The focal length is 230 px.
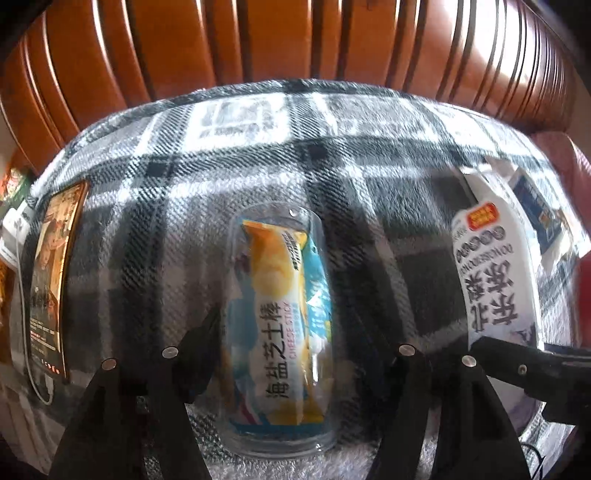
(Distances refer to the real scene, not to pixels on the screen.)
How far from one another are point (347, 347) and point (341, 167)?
0.533 ft

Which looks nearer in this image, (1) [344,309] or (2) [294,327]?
(2) [294,327]

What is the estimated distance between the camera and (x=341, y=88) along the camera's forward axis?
0.287 meters

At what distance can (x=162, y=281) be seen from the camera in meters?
0.147

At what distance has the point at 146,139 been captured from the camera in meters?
0.210

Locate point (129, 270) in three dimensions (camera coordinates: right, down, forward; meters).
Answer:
(-0.122, 0.020, 0.145)

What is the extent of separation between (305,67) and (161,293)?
13.33 inches

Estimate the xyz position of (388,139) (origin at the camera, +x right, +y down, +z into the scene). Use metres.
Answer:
(0.124, -0.128, 0.234)

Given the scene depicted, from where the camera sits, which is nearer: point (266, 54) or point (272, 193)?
point (272, 193)

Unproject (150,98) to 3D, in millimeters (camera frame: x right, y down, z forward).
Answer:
(-197, -212, 233)

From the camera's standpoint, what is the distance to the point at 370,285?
15.9 cm

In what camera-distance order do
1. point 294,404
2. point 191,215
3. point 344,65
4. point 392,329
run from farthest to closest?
point 344,65
point 191,215
point 392,329
point 294,404

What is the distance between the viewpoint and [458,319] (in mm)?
145

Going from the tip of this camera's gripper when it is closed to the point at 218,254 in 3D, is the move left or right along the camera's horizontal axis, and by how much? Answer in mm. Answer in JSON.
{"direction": "left", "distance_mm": 50}

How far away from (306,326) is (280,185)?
13.6 centimetres

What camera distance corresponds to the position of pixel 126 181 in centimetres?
18.1

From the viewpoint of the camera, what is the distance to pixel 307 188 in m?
0.196

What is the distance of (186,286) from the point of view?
148 mm

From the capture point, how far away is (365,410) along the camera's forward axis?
0.381ft

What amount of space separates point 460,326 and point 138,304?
0.847ft

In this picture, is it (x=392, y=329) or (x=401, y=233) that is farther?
(x=401, y=233)

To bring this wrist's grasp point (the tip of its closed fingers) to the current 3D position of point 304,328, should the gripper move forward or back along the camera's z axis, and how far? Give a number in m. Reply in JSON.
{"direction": "back", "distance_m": 0.040}

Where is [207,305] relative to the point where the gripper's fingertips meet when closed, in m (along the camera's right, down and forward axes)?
(-0.054, 0.007, 0.013)

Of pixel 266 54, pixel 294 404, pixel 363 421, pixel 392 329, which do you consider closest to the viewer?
pixel 294 404

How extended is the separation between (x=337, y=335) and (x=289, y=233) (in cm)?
8.1

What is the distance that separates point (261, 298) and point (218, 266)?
75 millimetres

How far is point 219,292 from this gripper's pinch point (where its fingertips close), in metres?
0.049
